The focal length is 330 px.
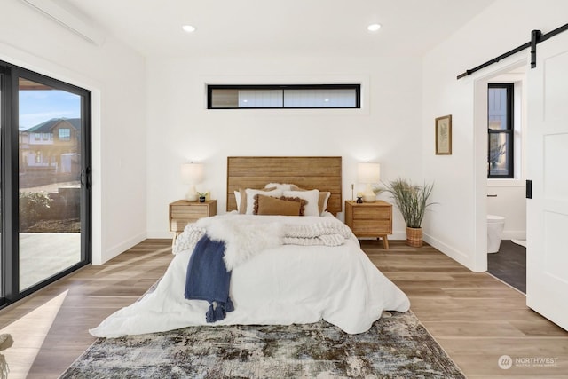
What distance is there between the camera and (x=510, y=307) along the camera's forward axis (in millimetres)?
2695

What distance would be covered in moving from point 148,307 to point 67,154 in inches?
83.6

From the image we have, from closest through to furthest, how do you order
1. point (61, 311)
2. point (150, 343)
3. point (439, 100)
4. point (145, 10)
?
point (150, 343) → point (61, 311) → point (145, 10) → point (439, 100)

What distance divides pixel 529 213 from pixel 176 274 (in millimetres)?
2866

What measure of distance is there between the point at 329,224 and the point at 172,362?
5.25ft

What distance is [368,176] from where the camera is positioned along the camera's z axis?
4.63 meters

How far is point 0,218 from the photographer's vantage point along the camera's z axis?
2678 mm

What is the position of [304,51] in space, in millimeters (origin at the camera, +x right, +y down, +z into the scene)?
(293, -1944, 4586)

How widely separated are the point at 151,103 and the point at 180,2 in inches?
81.8

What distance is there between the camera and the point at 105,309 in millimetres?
2639

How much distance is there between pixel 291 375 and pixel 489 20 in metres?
3.77

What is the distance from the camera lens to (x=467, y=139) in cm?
373

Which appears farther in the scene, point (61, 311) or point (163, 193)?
point (163, 193)

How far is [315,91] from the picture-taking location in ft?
16.3

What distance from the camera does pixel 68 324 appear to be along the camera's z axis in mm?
2396

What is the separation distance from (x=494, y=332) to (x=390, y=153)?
3.08m

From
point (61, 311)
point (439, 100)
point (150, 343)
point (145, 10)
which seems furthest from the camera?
point (439, 100)

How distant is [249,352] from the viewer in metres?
2.03

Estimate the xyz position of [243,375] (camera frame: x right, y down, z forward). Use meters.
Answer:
(-0.22, 1.03, 1.81)

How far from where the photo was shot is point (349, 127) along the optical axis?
194 inches

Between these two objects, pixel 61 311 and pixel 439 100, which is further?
pixel 439 100

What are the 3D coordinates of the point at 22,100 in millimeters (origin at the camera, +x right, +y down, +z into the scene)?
(-2301, -781, 2875)

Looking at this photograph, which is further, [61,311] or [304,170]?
[304,170]
